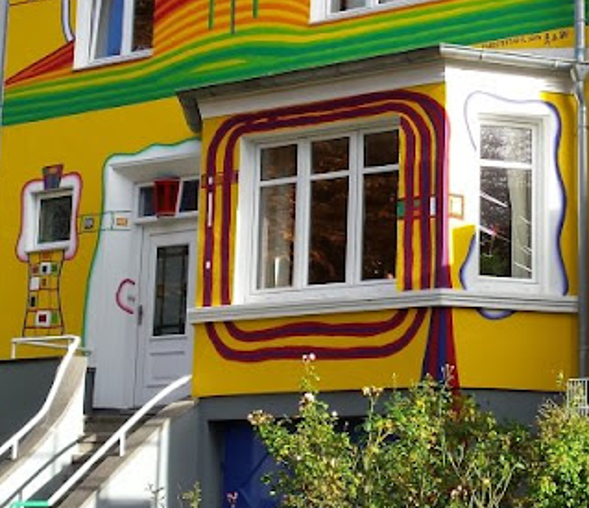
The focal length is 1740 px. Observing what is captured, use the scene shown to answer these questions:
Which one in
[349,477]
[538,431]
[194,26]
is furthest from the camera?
[194,26]

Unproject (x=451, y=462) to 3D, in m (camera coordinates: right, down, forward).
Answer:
(1.13, 1.50, 12.61)

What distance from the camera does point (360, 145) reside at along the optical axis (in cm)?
1551

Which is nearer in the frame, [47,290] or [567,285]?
[567,285]

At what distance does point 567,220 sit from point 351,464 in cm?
381

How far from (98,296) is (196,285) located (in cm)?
251

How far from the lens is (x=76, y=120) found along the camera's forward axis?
19097 mm

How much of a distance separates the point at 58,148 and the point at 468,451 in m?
7.94

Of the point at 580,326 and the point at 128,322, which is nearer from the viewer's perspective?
the point at 580,326

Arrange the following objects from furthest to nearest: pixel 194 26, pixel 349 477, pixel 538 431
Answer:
pixel 194 26, pixel 538 431, pixel 349 477

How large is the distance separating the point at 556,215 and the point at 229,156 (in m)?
3.13

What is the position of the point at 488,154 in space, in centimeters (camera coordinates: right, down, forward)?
(168, -87, 1512)

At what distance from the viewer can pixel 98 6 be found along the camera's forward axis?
19.5m

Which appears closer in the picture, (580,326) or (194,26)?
(580,326)

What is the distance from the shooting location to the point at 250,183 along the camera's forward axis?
52.8ft

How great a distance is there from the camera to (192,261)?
711 inches

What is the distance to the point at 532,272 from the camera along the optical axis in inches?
592

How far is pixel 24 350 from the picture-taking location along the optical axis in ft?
62.7

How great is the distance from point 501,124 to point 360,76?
1297 mm

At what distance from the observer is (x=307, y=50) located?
1726 cm

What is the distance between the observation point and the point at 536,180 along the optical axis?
49.8 ft

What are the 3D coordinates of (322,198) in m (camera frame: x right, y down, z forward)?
(0.25, -0.50, 15.69)

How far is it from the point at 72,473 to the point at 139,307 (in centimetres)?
265
